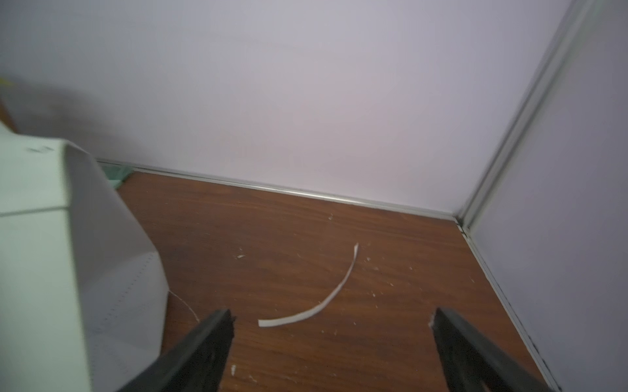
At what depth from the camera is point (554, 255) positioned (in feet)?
1.08

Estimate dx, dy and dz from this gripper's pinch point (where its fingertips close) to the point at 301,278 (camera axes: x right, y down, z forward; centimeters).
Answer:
(-3.7, 7.8, 27.8)

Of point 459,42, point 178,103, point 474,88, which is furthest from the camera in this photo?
point 178,103

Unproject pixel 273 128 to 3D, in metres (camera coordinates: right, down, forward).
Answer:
(-0.111, -0.145, 0.499)

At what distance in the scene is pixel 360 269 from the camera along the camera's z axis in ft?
1.32

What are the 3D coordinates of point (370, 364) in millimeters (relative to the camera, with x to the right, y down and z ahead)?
(60, 197, 277)

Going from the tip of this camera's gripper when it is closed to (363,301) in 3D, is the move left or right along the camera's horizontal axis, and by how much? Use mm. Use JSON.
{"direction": "right", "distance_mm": 65}

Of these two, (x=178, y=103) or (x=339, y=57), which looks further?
(x=178, y=103)

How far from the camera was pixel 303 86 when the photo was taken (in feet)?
1.47

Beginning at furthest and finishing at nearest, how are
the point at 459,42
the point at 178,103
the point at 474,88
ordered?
the point at 178,103 → the point at 474,88 → the point at 459,42

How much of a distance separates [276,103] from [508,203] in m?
0.50

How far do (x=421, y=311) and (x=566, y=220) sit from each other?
0.24m

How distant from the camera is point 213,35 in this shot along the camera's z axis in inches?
16.41

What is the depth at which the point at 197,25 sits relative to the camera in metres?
0.41

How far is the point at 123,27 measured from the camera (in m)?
0.42

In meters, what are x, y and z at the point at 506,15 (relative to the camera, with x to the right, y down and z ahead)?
(0.299, -0.277, 0.358)

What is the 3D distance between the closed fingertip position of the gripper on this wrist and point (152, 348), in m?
0.26

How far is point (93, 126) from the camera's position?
0.53m

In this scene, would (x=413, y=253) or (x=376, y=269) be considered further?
(x=413, y=253)

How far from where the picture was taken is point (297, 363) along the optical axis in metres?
0.27

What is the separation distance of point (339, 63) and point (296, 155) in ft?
0.66

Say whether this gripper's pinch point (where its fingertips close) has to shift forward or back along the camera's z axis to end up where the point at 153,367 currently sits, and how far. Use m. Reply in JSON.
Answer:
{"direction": "back", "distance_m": 0.034}

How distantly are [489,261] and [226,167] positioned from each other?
2.074 feet

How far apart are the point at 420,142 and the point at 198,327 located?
498mm

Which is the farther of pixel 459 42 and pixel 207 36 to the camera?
pixel 207 36

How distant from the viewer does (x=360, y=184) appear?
54.4 centimetres

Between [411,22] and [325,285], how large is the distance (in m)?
0.44
